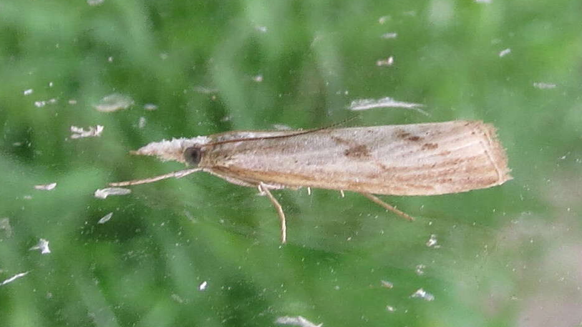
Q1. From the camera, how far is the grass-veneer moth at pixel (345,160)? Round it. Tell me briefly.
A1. Approximately 1 inch.

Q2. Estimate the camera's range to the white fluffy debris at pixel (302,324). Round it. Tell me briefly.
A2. Its depth is about 1 inch.

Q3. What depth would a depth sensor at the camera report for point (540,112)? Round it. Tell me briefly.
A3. I'd estimate 1 inch.

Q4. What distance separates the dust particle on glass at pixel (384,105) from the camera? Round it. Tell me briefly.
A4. Looks like 1 inch.

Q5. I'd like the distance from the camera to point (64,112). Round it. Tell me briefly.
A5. About 1 inch.

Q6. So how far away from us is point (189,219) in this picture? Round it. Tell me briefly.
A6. Approximately 1 inch.

